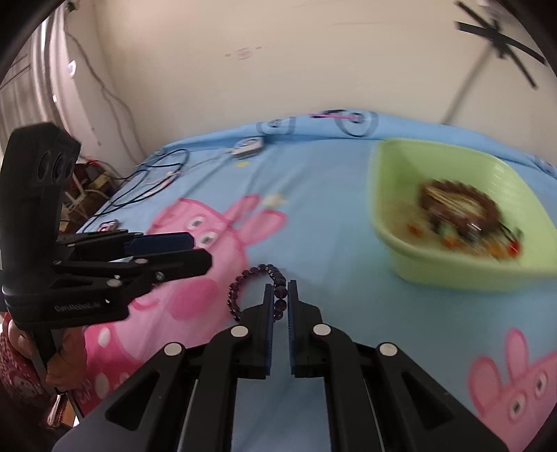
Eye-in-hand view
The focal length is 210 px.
The surface at (185, 214) has a depth from the camera of 11.0 inches.
Between the surface at (330, 140) and the surface at (319, 315), the nearer to the camera turns out to be the surface at (319, 315).
The surface at (355, 85) lies at roughly 11.4 inches from the camera.
The straight-line distance between the surface at (330, 140) and the surface at (319, 315) is 13.0 inches.
Of the two, the surface at (392, 96) and the surface at (393, 237), the farther is the surface at (392, 96).
The distance between the lens and the surface at (346, 301) is 5.5 inches.
The real-world distance between the surface at (185, 214) and the surface at (393, 237) is approximately 10.5 inches.
